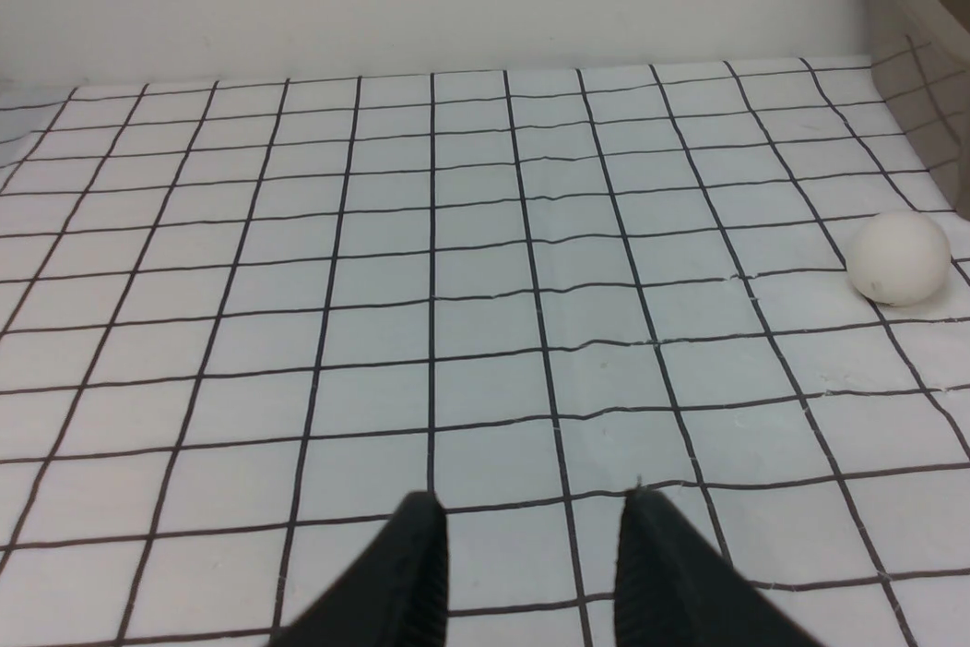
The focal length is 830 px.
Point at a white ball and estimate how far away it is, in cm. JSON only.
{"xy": [899, 250], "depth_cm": 34.4}
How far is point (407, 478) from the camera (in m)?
0.301
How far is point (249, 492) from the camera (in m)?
0.299
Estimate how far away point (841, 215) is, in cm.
41.6
